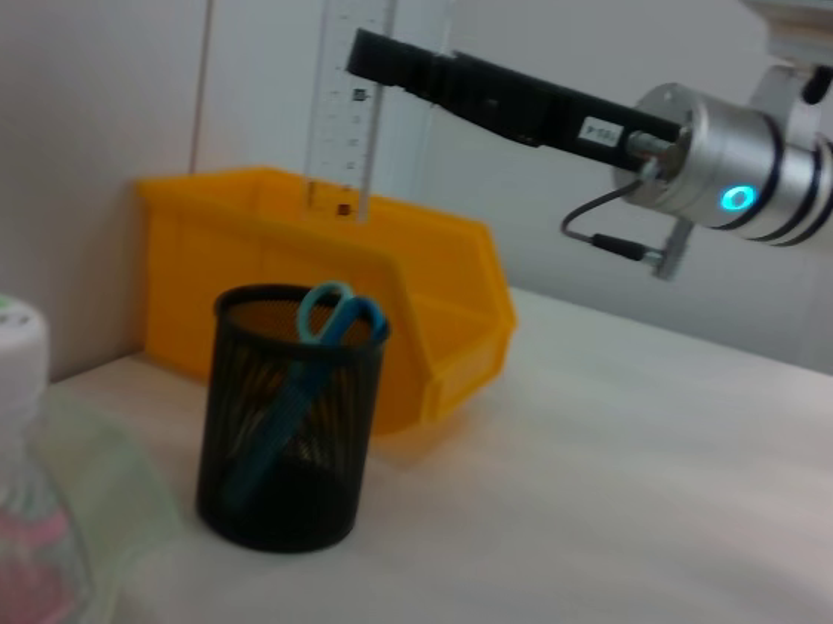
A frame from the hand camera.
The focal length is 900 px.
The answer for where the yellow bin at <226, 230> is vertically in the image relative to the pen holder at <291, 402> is up.
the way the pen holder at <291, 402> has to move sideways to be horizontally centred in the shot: right.
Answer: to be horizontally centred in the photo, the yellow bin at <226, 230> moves right.
